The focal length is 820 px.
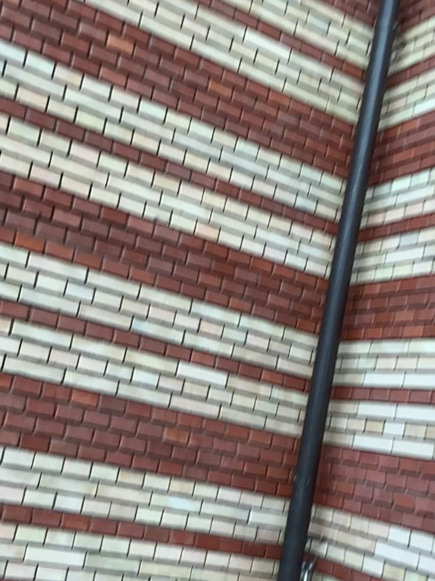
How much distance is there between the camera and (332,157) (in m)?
4.07

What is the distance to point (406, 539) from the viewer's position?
3.21m

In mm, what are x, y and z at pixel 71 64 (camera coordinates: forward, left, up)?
(3456, 608, 940)

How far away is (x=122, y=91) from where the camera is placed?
3.56 metres

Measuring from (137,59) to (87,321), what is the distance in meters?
1.16

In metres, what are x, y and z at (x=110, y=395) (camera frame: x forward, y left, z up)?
(3.41, 0.45, -0.44)

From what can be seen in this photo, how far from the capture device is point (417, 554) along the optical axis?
314cm

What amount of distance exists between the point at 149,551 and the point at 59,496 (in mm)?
478

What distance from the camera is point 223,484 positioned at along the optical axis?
3.63 m

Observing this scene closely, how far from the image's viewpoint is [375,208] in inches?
157

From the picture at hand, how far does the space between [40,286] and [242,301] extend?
3.11 ft

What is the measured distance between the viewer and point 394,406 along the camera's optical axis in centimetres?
349

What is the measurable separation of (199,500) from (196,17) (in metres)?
2.16

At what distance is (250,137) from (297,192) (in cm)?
34

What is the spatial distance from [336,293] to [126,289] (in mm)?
1020

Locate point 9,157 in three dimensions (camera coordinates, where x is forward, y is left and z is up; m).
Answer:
(3.29, 0.83, 0.53)

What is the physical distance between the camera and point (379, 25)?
4.21 m

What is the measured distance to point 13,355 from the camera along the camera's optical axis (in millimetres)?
3219
